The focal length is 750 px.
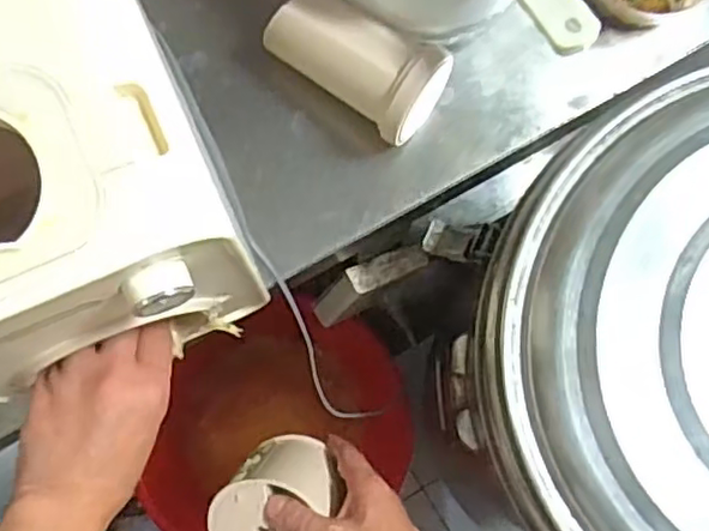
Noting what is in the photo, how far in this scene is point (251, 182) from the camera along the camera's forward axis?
0.55 meters

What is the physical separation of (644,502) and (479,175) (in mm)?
270

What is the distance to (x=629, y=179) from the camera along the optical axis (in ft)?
1.68

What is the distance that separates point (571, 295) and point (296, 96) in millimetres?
245

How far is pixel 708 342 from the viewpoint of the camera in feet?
1.97

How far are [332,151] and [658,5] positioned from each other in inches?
10.79

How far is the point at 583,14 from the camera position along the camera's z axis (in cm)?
44.6

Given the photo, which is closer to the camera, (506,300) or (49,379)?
(49,379)

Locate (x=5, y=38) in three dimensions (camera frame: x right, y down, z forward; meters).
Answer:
(-0.140, -0.088, 0.308)

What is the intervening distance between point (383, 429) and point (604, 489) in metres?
0.53

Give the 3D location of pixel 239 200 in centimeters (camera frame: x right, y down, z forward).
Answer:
(-8.3, -4.3, 54.1)

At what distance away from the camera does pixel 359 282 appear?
2.198 ft

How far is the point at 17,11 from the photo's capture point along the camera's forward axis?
311mm

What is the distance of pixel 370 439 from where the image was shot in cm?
98.2

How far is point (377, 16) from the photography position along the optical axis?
54.5 centimetres

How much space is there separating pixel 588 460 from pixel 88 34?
1.200ft

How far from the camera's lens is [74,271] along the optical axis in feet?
0.95

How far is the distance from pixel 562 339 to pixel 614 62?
25.4 centimetres

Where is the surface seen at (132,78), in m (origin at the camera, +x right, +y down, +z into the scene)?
(-0.091, -0.074, 0.315)
